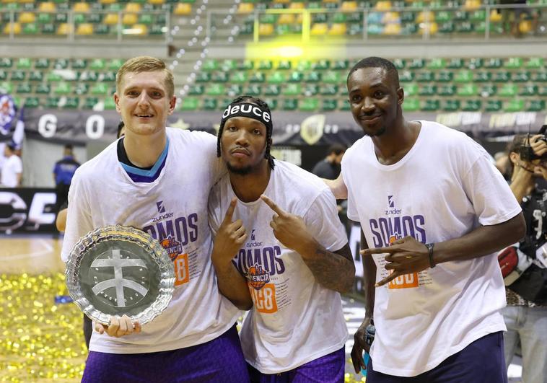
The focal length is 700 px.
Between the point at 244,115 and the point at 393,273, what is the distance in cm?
86

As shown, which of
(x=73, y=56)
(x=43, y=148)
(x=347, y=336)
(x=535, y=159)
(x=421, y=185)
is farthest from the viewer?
(x=73, y=56)

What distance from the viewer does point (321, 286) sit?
2.94 meters

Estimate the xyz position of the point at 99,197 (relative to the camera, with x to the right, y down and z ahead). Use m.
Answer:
(-0.69, 0.03, 2.79)

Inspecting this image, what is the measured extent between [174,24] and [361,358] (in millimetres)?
17866

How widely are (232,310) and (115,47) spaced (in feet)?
54.6

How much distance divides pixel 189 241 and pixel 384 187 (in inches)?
31.9

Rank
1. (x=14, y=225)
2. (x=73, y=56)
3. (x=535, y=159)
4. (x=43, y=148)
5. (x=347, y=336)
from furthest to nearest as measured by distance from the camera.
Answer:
(x=73, y=56) → (x=43, y=148) → (x=14, y=225) → (x=535, y=159) → (x=347, y=336)

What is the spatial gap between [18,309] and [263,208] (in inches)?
220

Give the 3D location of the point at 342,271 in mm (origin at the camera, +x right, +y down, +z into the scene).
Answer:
(282, 327, 2879)

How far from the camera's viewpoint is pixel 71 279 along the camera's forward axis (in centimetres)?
270

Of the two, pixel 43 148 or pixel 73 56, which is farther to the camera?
pixel 73 56

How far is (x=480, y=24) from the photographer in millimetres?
16797

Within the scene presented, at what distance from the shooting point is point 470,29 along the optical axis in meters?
16.9

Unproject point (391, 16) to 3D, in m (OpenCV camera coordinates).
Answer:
(2.86, -4.23, 17.08)

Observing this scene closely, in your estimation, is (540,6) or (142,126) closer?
(142,126)

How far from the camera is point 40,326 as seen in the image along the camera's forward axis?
22.6ft

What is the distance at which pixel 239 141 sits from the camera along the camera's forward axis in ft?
9.05

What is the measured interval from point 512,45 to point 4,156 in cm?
1150

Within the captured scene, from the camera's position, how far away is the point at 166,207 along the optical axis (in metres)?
2.79

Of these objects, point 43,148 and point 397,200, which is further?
point 43,148

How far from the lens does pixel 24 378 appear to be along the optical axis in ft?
17.1

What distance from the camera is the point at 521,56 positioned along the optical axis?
53.9 feet
